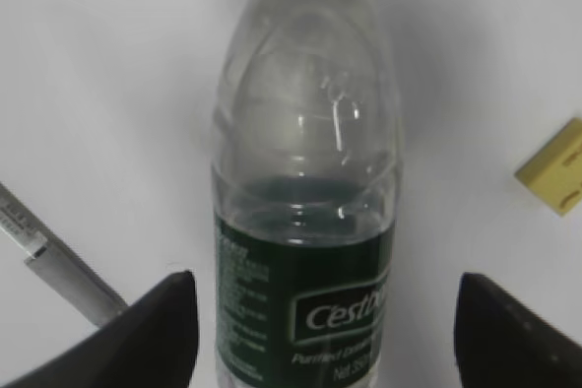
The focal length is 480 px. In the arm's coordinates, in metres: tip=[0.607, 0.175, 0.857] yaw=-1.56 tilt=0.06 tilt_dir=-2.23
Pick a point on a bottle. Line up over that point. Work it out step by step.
Bottle: at (307, 131)
Where the gripper would land: (322, 272)
Gap right in the image ≈ -0.003 m
Gap up in the image ≈ 0.025 m
Image right, in the arm's axes = (cos(yaw), sin(yaw)) = (cos(-1.56), sin(-1.56)) = (0.011, -1.000)
Image up, in the arm's axes = (-sin(yaw), cos(yaw)) = (1.000, 0.011)
Move = gap right × image right + gap up × image up = -0.003 × (0.011, -1.000) + 0.025 × (1.000, 0.011) = (0.025, 0.003) m
Goal = tip + move = (0.607, 0.175) + (0.025, 0.003) = (0.632, 0.178) m
Distance to move = √(0.025² + 0.003²) = 0.025 m
Lined up to begin with (within 0.02 m)? 0.025 ≥ 0.02, so no
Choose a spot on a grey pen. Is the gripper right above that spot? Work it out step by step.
Grey pen: at (51, 260)
Where the gripper would land: (322, 272)
Gap right in the image ≈ -0.103 m
Gap up in the image ≈ -0.026 m (as if seen from straight overhead; perspective puts the point's pixel above the landing spot)
Image right, in the arm's axes = (cos(yaw), sin(yaw)) = (cos(-1.56), sin(-1.56)) = (0.011, -1.000)
Image up, in the arm's axes = (-sin(yaw), cos(yaw)) = (1.000, 0.011)
Move = gap right × image right + gap up × image up = -0.103 × (0.011, -1.000) + (-0.026) × (1.000, 0.011) = (-0.027, 0.103) m
Goal = tip + move = (0.607, 0.175) + (-0.027, 0.103) = (0.580, 0.278) m
Distance to move = √((-0.027)² + 0.103²) = 0.106 m
Lined up (within 0.02 m)? 0.106 ≥ 0.02, so no
